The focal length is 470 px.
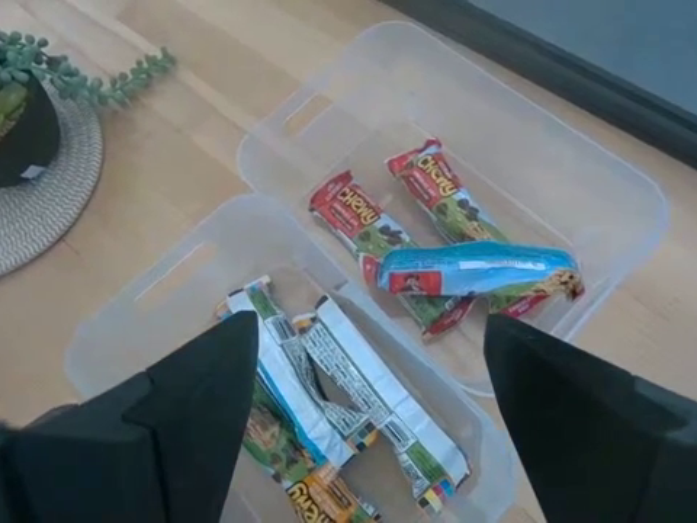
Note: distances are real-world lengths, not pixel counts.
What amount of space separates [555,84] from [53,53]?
43.6 centimetres

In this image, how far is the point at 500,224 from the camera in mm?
317

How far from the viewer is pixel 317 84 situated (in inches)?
14.73

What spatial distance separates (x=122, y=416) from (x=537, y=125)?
1.130 feet

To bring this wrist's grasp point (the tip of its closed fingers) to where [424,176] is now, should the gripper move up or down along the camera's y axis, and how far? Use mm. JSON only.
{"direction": "up", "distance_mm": 73}

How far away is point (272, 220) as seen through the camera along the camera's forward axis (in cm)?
28.7

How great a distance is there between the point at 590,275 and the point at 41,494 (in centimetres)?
31.5

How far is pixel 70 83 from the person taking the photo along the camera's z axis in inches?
13.99

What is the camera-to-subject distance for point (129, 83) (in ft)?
1.277

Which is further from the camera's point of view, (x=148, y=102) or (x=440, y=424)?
(x=148, y=102)

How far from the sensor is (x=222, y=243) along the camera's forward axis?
27.8 cm

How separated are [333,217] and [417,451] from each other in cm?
15.1

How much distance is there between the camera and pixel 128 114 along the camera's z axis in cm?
38.8

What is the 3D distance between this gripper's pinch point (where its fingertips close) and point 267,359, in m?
0.179

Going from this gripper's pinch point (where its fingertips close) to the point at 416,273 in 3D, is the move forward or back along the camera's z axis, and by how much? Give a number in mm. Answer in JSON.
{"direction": "forward", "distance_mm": 161}

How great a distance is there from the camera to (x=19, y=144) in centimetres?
32.7

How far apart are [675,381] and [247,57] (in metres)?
0.383

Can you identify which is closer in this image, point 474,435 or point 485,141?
point 474,435

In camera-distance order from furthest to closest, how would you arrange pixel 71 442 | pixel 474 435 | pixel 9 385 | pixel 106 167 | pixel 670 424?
1. pixel 106 167
2. pixel 9 385
3. pixel 474 435
4. pixel 670 424
5. pixel 71 442

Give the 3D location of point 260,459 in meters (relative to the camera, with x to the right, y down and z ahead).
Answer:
(-0.050, 0.113, 0.267)

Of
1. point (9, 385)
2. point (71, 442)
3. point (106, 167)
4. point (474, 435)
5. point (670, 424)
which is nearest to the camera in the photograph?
point (71, 442)

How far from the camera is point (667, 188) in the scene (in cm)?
31.2

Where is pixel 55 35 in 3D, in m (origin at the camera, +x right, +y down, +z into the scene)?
(-0.277, -0.214, 0.431)

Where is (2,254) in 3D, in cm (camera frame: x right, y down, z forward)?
(-26.5, -0.5, 34.8)

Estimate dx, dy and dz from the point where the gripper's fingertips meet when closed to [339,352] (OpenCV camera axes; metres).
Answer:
(-0.012, 0.035, 0.169)

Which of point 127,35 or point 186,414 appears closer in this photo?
point 186,414

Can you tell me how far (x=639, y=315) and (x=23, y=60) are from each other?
44.9 cm
